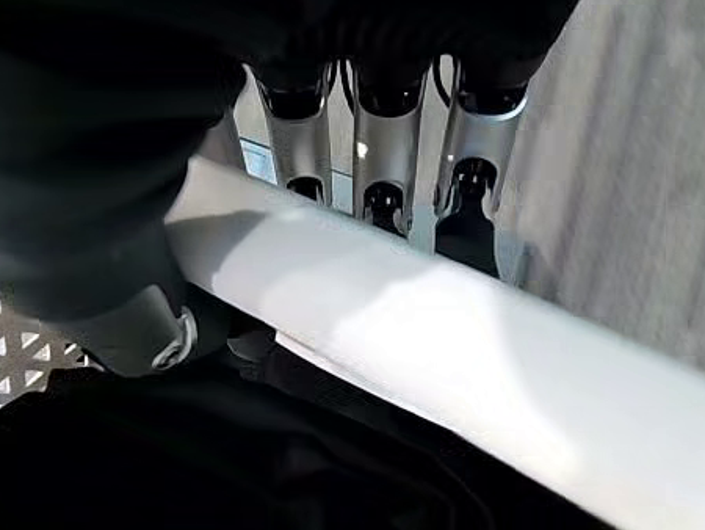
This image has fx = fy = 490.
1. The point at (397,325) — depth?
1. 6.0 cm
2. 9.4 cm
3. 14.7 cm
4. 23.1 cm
2.
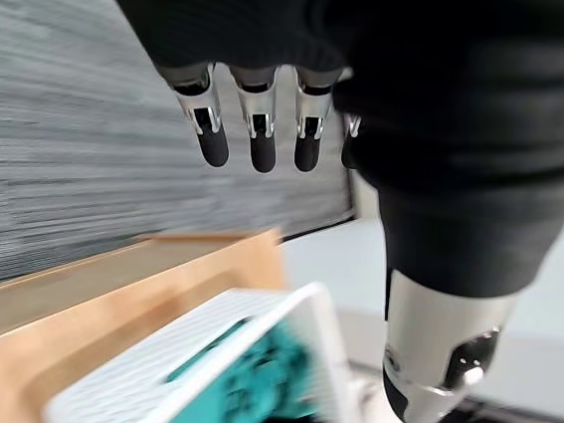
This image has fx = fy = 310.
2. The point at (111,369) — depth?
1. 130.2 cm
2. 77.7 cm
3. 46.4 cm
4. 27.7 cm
4.
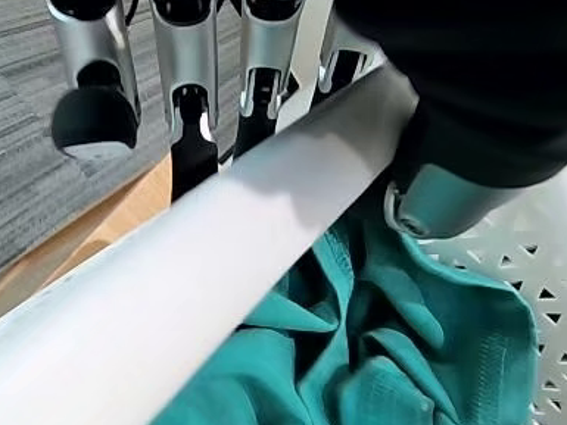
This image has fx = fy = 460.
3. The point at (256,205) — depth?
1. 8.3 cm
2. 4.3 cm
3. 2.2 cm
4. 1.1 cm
1.
